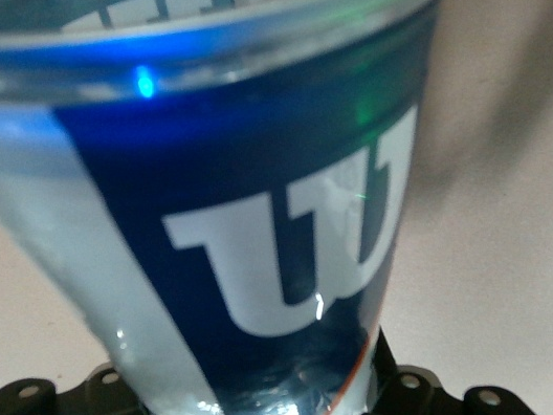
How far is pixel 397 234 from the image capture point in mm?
152

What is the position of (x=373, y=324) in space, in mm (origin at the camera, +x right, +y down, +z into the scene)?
(43, 52, 180)

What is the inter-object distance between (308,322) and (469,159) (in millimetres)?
75

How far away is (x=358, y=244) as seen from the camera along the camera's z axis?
0.147 m

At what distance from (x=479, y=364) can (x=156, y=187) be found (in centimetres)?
22.4

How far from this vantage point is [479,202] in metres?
0.139

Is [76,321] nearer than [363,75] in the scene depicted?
No

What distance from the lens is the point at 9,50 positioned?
0.345ft

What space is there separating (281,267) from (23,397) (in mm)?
74

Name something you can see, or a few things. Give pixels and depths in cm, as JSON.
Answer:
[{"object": "blue label", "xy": [273, 204], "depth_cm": 9.2}]

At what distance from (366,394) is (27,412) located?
9.1 cm

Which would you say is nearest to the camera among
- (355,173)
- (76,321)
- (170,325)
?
(170,325)

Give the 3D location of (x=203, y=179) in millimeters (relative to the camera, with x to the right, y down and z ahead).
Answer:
(-16, -6, 90)

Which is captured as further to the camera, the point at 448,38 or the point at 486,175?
the point at 486,175

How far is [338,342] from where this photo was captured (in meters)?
0.103

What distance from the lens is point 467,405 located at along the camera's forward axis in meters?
0.102

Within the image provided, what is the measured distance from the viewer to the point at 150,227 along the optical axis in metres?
0.086

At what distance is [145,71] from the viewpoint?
104 millimetres
